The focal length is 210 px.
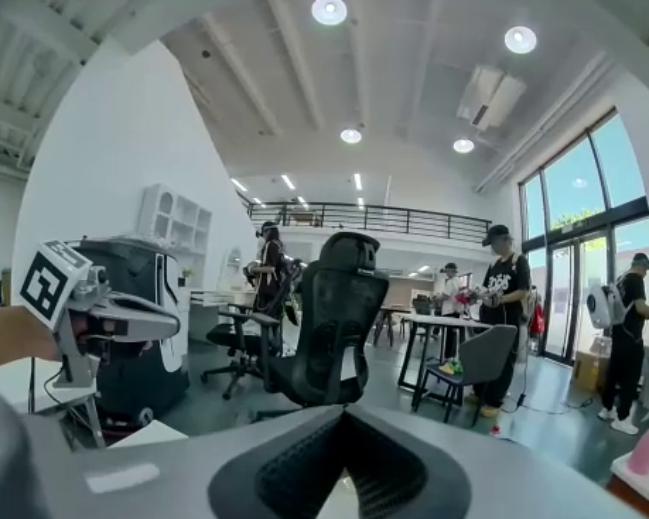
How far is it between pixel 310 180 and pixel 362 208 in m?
1.866

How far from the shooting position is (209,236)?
2940mm

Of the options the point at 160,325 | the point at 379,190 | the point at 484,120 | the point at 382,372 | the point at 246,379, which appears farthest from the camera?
the point at 379,190

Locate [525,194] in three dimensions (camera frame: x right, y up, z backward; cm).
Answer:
(488.0, 187.1, -401.7)

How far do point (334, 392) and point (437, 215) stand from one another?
5939mm

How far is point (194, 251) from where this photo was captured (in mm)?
2612

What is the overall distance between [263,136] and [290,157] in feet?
3.827

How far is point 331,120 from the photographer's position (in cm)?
565.5

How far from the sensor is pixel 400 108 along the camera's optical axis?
4.761m

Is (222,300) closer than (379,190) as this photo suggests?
Yes

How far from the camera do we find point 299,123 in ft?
19.099

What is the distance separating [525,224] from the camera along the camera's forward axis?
13.072ft

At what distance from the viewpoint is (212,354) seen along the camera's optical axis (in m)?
2.181

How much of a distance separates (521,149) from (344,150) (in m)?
4.451

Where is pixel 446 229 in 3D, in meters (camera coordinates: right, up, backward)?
(3.346, 0.926, -5.438)

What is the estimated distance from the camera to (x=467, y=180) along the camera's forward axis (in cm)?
534.3

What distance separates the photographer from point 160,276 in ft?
3.638

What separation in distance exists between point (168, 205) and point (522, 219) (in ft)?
22.443

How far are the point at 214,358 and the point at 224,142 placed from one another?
22.684 feet

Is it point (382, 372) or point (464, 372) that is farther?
point (382, 372)

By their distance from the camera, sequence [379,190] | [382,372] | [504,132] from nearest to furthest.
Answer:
1. [382,372]
2. [504,132]
3. [379,190]

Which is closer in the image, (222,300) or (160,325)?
(160,325)

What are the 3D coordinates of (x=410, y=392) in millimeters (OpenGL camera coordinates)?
(802, -1230, -1637)
